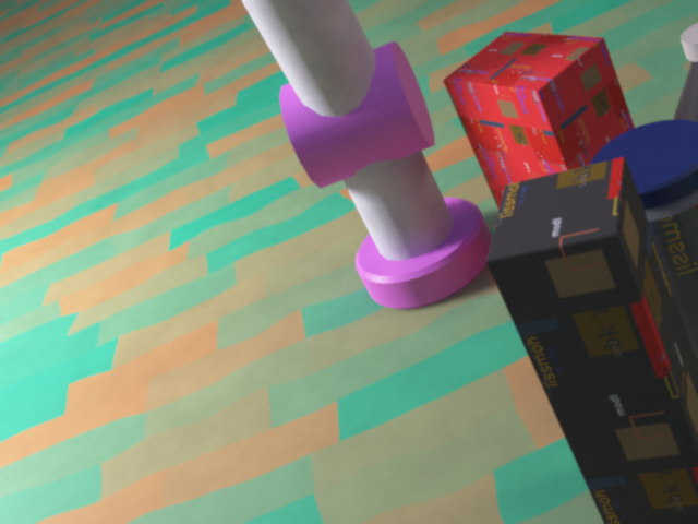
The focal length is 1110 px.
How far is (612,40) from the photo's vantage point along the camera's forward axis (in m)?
1.157

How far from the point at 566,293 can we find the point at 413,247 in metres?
0.364

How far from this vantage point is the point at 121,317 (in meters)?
1.127

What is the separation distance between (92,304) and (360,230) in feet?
1.038

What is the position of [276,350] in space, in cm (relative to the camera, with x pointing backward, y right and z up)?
(-95.2, -6.2, -7.6)

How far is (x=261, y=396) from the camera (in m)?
0.907

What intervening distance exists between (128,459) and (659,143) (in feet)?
1.634

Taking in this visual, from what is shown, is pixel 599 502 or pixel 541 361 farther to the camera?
pixel 599 502

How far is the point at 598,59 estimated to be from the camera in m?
0.764

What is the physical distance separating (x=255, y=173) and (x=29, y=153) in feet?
1.871

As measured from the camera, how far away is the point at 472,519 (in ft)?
2.291

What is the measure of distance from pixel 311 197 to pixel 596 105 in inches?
17.54

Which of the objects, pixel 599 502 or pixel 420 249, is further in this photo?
pixel 420 249

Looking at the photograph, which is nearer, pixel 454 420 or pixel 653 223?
pixel 653 223

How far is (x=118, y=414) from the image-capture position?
3.212ft

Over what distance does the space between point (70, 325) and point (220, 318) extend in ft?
0.690

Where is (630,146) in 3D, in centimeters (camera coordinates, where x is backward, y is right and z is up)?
(-69.1, 17.5, 7.1)

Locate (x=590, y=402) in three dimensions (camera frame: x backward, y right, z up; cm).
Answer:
(-58.4, 12.7, -7.3)

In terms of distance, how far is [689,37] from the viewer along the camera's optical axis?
697 mm

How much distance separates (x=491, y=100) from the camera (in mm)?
788

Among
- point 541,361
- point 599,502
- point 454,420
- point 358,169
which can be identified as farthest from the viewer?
point 358,169

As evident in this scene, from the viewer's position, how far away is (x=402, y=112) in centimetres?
82.9

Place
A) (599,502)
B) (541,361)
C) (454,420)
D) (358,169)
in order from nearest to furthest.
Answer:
(541,361) < (599,502) < (454,420) < (358,169)
